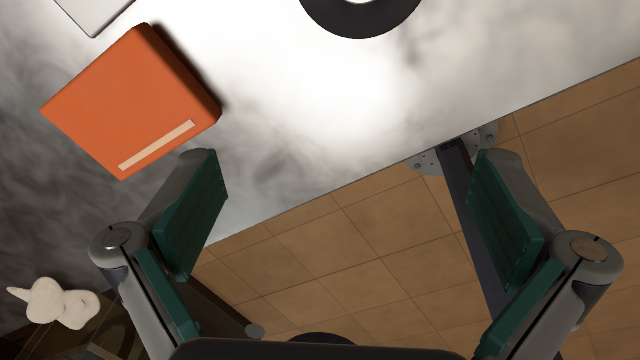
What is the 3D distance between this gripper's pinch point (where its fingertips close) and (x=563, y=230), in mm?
73

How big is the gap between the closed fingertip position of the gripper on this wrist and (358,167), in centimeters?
27.4

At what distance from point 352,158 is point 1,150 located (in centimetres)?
43.9

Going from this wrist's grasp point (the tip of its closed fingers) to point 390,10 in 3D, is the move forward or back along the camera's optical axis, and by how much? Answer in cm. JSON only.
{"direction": "forward", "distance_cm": 14.1}

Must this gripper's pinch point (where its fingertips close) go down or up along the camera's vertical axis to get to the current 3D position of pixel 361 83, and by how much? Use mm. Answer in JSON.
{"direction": "up", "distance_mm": 93}

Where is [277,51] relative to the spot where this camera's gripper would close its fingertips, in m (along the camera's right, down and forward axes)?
(-0.050, -0.120, 0.196)

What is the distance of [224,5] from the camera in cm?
31.1

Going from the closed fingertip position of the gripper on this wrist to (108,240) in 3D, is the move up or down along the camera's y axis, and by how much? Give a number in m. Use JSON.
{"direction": "down", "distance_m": 0.019}

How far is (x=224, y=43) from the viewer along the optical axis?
1.090 ft

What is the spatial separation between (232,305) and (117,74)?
2020 millimetres

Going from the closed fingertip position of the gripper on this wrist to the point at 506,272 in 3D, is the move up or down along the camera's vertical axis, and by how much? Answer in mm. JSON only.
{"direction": "down", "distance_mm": 30}

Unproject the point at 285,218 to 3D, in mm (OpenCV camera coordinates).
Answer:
(-162, 181, 1631)

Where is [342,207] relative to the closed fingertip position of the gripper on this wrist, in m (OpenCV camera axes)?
(0.092, 0.126, 1.423)

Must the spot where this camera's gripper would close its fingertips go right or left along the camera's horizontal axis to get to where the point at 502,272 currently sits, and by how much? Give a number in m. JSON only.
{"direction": "right", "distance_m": 0.046}

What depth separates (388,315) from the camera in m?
2.05

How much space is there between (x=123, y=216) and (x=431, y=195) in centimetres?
123.9

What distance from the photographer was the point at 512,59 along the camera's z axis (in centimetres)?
31.9

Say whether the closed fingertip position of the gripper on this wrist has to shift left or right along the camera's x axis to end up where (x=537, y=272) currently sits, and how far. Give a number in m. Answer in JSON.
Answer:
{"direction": "right", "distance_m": 0.042}

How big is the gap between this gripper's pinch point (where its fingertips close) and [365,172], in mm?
278

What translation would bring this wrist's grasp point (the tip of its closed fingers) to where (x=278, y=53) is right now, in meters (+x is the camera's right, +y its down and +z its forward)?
(-0.049, -0.119, 0.198)
